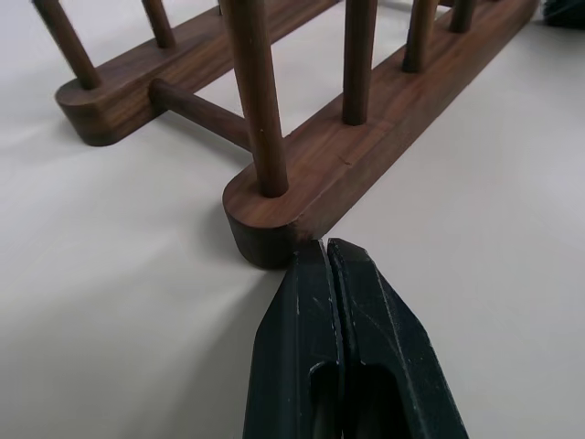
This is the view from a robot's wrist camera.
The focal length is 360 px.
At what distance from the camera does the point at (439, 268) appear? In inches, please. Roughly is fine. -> 4 inches
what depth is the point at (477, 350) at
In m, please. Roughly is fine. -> 0.08 meters
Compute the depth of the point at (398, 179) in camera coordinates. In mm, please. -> 114 millimeters
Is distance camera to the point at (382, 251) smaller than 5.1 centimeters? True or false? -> false
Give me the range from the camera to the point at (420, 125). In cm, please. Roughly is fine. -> 12 centimeters
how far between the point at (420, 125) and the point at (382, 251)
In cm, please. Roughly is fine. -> 5 centimeters
